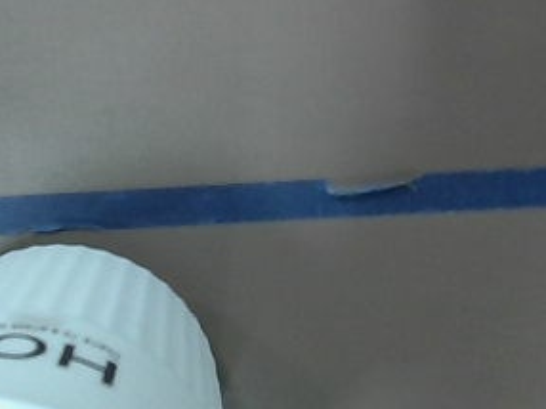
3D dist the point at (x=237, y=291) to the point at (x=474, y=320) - 6.0 cm
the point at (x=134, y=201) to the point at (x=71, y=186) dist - 1.6 cm
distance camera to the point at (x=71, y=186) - 22.0 cm
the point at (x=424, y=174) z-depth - 22.3 cm
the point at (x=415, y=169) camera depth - 22.3 cm
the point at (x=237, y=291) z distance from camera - 22.6 cm
